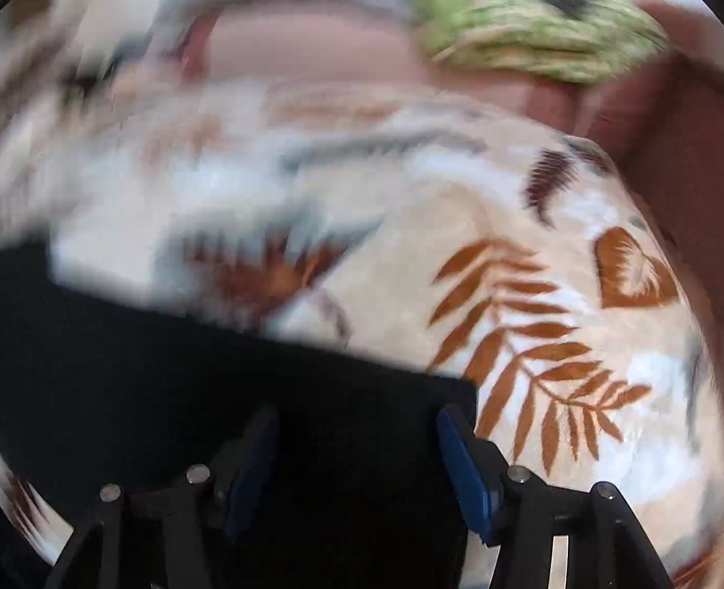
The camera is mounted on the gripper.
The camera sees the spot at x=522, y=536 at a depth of 4.7 cm.
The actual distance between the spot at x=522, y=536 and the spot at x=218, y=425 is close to 11.0 cm.
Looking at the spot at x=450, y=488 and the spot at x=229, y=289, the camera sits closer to the spot at x=450, y=488.
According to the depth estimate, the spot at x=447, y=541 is 8.7 cm from the camera.
